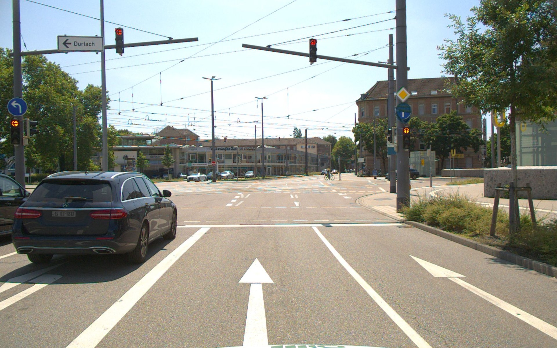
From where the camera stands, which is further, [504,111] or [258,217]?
[258,217]

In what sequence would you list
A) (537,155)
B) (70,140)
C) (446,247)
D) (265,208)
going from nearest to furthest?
1. (446,247)
2. (265,208)
3. (537,155)
4. (70,140)

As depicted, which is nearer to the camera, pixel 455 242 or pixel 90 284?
pixel 90 284

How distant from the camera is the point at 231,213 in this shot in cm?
1790

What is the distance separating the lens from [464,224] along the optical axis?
38.5ft

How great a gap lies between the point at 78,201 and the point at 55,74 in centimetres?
7833

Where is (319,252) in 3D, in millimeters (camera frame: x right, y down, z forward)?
(708, 1517, 9143)

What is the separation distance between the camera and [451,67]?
10514 millimetres

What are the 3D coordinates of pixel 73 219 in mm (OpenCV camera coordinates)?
(-3099, 683, 6925)

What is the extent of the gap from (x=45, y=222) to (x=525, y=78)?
8585 millimetres

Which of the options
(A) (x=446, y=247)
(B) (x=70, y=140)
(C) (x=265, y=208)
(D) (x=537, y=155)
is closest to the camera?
(A) (x=446, y=247)

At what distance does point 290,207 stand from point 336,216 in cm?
437

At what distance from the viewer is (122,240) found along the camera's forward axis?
697cm

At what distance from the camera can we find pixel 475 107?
9915mm

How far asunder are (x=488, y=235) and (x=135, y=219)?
7.83 metres

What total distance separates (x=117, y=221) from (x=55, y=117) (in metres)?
73.9

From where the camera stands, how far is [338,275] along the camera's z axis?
7066 mm

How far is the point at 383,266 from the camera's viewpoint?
306 inches

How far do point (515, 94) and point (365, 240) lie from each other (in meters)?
4.29

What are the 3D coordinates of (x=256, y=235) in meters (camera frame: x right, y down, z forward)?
(-0.68, 1.52, 11.71)

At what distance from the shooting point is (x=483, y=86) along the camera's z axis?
10297 mm

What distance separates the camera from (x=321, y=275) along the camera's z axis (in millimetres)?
7161
